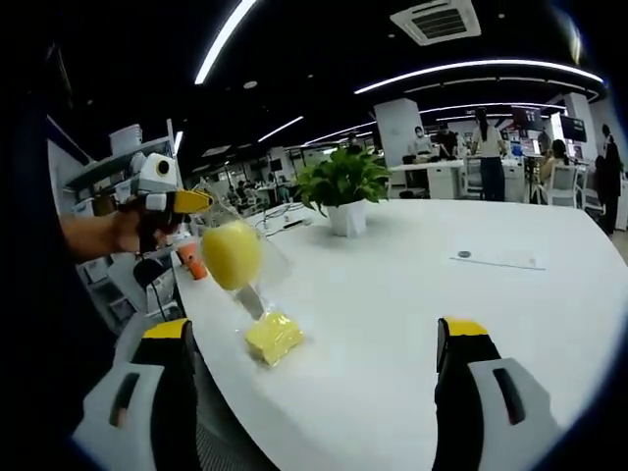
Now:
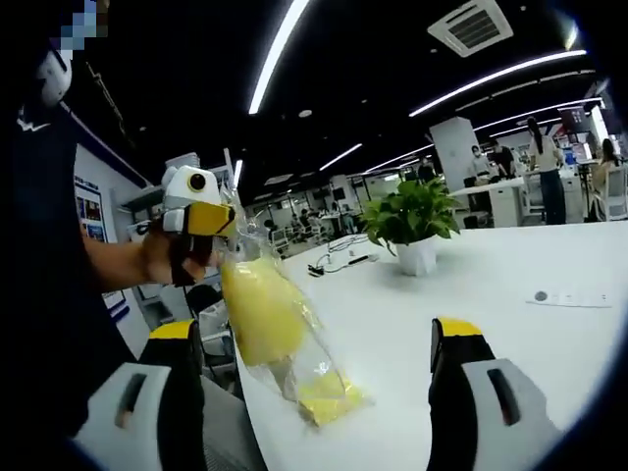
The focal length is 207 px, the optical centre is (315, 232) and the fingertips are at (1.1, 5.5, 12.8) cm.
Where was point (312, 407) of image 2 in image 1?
[261, 345]
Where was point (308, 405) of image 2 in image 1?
[257, 344]
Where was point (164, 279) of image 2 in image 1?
[132, 247]
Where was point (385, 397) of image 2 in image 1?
[323, 335]
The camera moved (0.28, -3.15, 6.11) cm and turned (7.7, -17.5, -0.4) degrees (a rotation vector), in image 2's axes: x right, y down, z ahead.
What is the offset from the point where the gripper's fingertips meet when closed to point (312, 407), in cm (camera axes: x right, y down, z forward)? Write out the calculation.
Match in image 1: (261, 345)
Lens distortion: too large to triangulate
Estimated depth: about 22.7 cm
Right of the camera: about -0.4 cm
Down from the camera: about 26.4 cm
Offset = (right, down, depth) - fingertips = (-0.4, 26.4, 22.7) - (1.1, 5.5, 12.8) = (-1.5, 20.9, 9.9) cm
Between the fingers? no
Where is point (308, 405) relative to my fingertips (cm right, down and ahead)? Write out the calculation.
Match in image 1: (257, 344)
Lens distortion: too large to triangulate
Estimated depth: about 23.3 cm
Right of the camera: about -1.0 cm
Down from the camera: about 26.5 cm
Offset = (right, down, depth) - fingertips = (-1.0, 26.5, 23.3) - (1.1, 5.5, 12.8) = (-2.1, 21.0, 10.5) cm
Between the fingers? no
